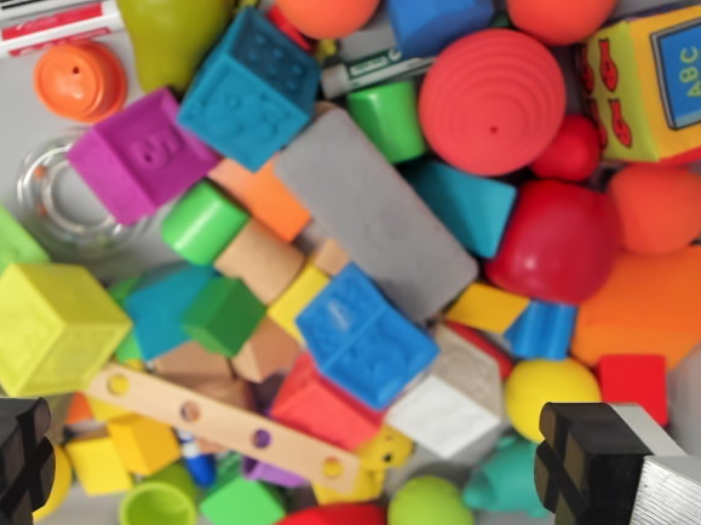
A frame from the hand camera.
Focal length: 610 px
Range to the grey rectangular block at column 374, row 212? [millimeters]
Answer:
340 mm
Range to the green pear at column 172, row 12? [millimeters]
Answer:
314 mm
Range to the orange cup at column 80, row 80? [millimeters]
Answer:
359 mm
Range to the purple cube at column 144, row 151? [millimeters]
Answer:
340 mm
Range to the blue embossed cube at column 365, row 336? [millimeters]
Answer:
331 mm
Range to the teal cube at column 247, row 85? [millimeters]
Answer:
313 mm
